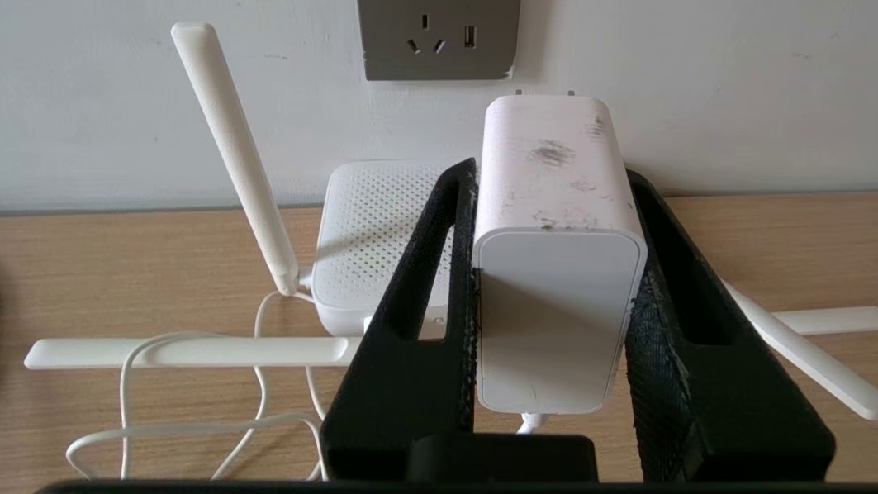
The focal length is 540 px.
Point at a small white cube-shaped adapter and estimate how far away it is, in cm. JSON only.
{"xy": [560, 244], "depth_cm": 9.0}
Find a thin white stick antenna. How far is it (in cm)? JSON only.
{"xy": [196, 42], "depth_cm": 18.3}
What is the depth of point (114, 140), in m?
0.325
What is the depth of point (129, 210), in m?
0.364
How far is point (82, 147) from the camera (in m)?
0.327
